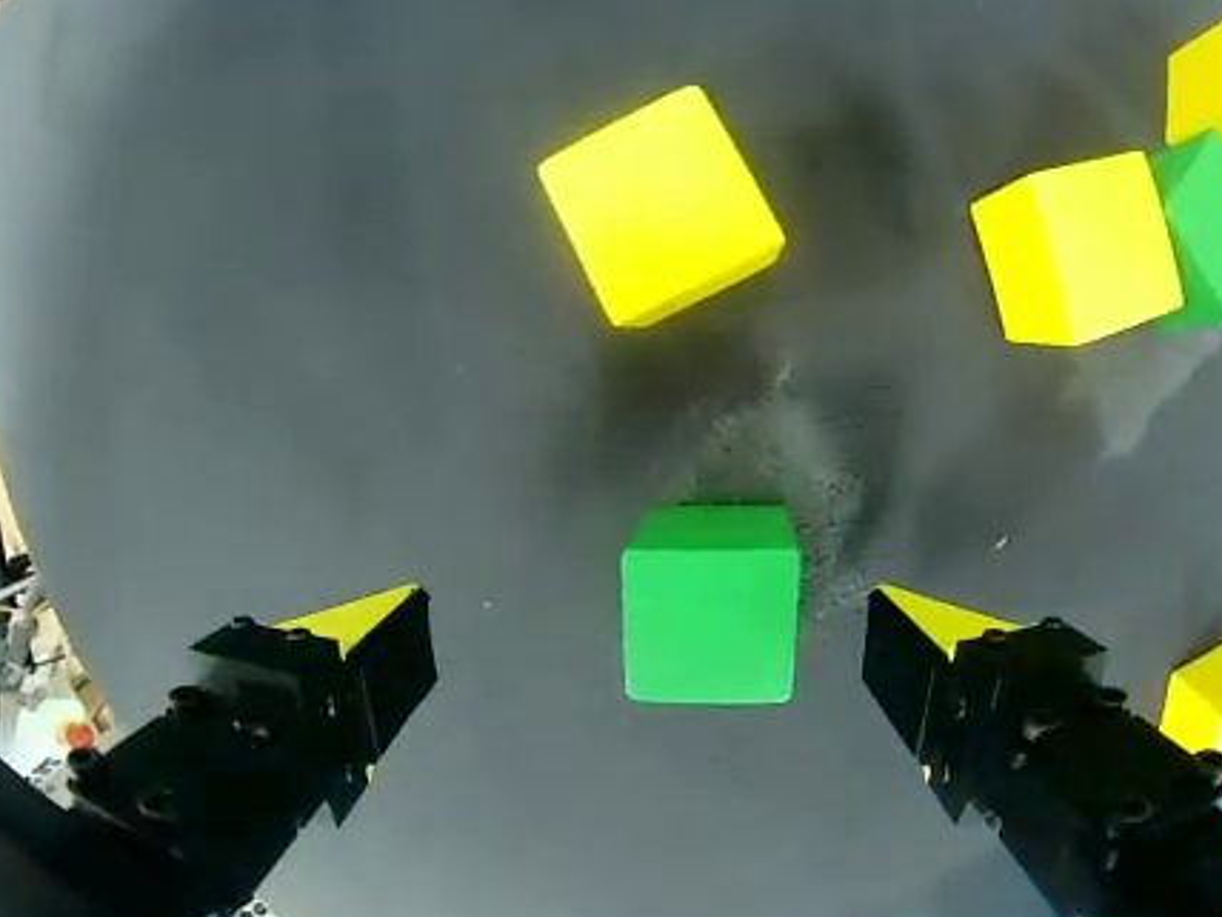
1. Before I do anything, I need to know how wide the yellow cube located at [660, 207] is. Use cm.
Roughly 3.0 cm.
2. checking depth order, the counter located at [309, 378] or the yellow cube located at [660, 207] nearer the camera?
The yellow cube.
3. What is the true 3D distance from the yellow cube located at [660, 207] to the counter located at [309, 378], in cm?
Roughly 10.1 cm.
